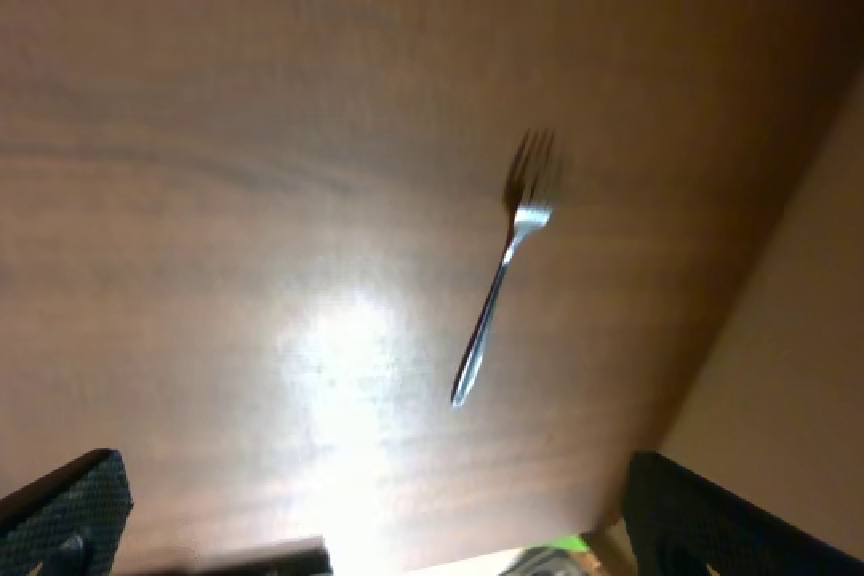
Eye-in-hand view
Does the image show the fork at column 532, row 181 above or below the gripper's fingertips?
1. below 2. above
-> 2. above
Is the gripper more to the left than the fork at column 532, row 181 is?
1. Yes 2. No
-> 1. Yes
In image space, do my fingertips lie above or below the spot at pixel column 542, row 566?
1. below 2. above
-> 2. above
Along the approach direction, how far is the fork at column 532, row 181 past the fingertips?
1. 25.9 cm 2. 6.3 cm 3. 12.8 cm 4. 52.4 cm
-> 1. 25.9 cm
